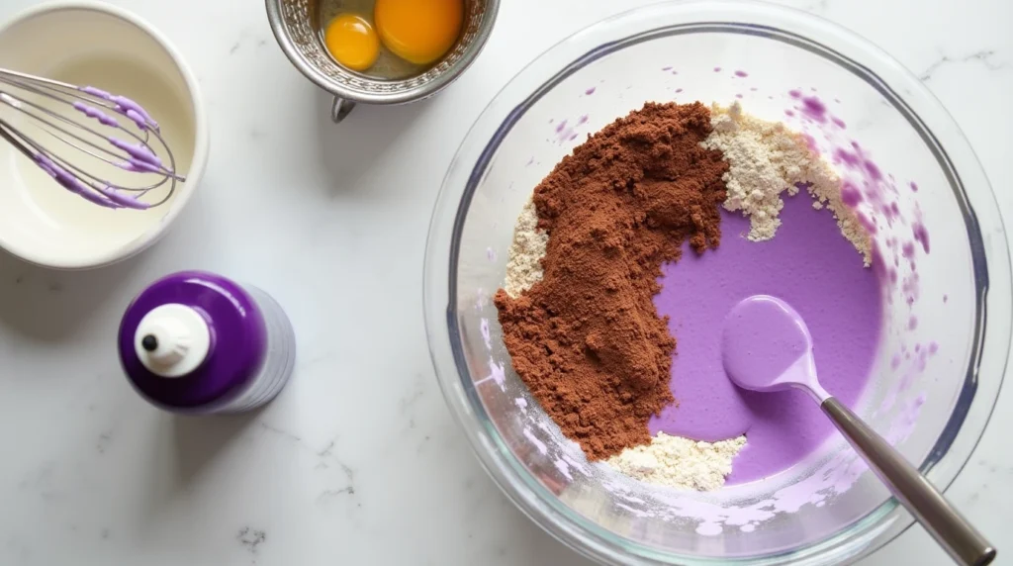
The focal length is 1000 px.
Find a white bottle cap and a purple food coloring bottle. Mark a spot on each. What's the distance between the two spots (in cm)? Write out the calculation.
White bottle cap: pixel (172, 340), depth ≈ 36.9 cm
Purple food coloring bottle: pixel (206, 344), depth ≈ 38.2 cm
Gap in the image plane ≈ 0.9 cm
Depth gap = 38.2 − 36.9 = 1.3 cm
Total distance = √(gap in the image plane² + depth gap²) = √(0.9² + 1.3²) = 1.6 cm
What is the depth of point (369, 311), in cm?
45.0
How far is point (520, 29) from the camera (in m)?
0.45
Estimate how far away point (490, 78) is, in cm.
44.8
